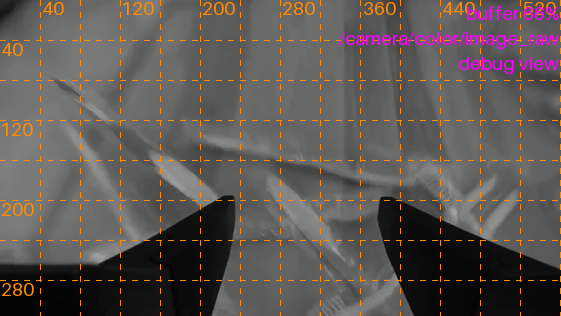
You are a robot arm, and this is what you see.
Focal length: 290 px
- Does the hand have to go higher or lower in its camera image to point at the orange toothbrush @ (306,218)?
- Down
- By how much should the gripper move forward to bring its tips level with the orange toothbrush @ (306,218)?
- 60 mm
